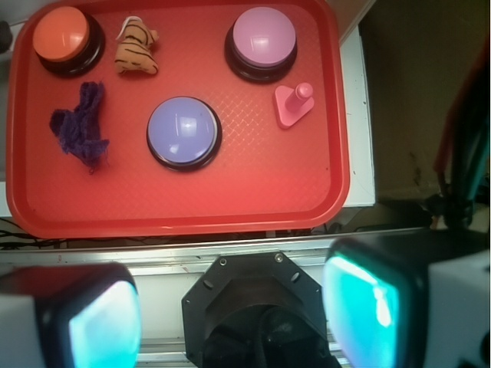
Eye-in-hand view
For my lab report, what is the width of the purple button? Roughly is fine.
about 75 mm
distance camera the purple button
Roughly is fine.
about 271 mm
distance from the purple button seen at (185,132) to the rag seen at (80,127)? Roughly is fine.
about 108 mm
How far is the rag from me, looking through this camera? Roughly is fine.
about 254 mm
